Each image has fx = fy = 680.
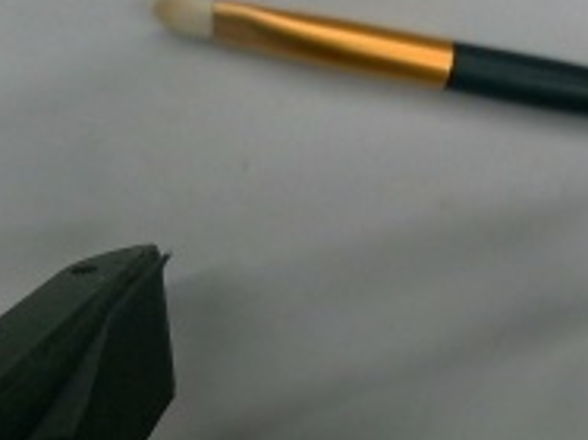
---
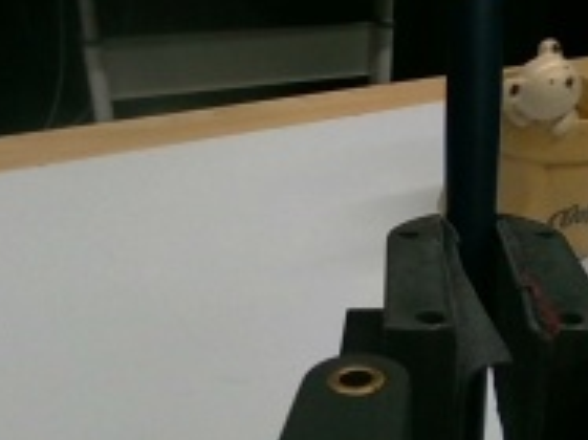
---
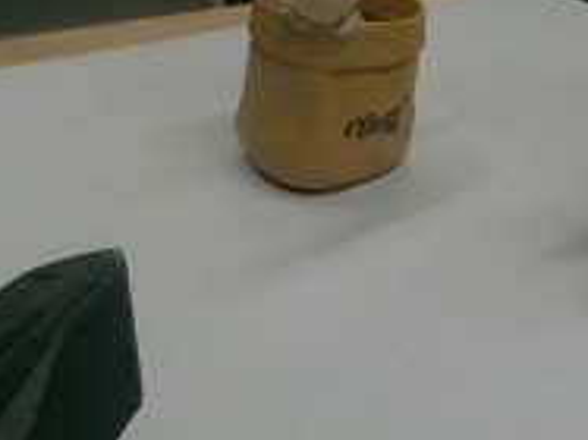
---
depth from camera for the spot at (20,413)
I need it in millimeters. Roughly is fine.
70 mm
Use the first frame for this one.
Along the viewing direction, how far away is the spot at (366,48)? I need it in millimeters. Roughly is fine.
102 mm
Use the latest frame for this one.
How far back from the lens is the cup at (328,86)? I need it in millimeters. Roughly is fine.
286 mm
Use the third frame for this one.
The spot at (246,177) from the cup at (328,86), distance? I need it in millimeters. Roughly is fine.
64 mm
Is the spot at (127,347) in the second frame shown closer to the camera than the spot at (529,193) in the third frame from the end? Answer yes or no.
no
